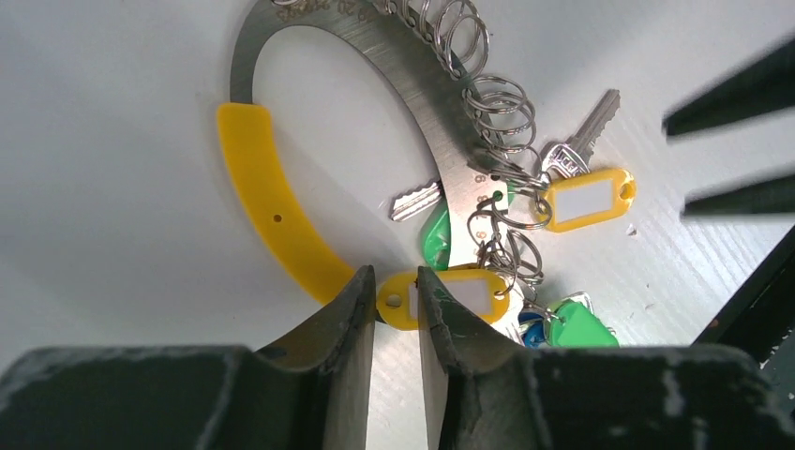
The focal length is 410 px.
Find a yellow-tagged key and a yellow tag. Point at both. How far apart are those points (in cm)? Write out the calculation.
Yellow-tagged key: at (592, 197), depth ≈ 17.3 cm
Yellow tag: at (472, 285), depth ≈ 15.2 cm
Gap in the image plane ≈ 6.5 cm
Depth gap = 17.3 - 15.2 = 2.1 cm
Distance = √(gap in the image plane² + depth gap²) = √(6.5² + 2.1²) = 6.8 cm
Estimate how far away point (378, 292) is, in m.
0.156
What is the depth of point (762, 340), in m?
0.214
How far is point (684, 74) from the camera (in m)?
0.179
